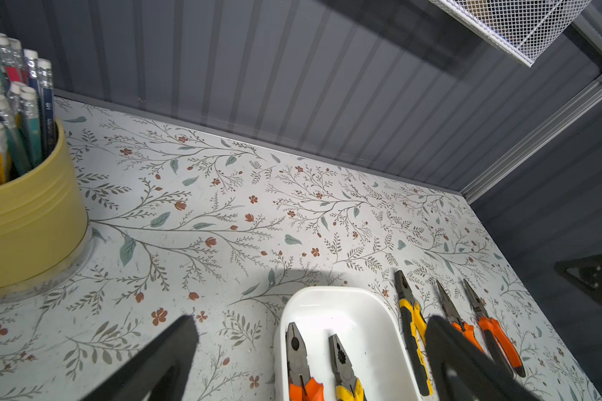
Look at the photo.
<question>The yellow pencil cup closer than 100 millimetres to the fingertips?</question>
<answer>no</answer>
